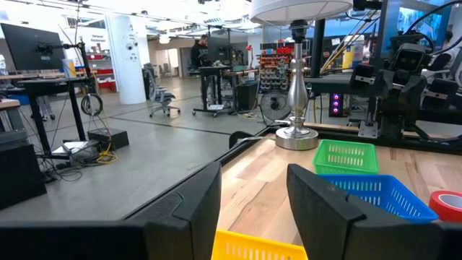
[request] If the end effector should aim straight at the yellow basket located at [236, 245], what in-plane move is needed?
A. left: 7mm, up: 170mm
B. left: 7mm, down: 170mm
[reply] B
[request] Suppose you drive the end effector forward by 90mm. Would you still come up short of the blue basket located at [379, 188]?
A. No
B. Yes
[reply] B
[request] What left/right and up/down correction puts the blue basket located at [379, 188] dead ahead of the jaws?
A. right: 232mm, up: 164mm
B. left: 232mm, down: 164mm
C. right: 232mm, down: 164mm
D. left: 232mm, up: 164mm
[reply] C
[request] how far in front of the tool tip is the yellow basket located at [236, 245], along the approach
A. 122mm
B. 74mm
[reply] A
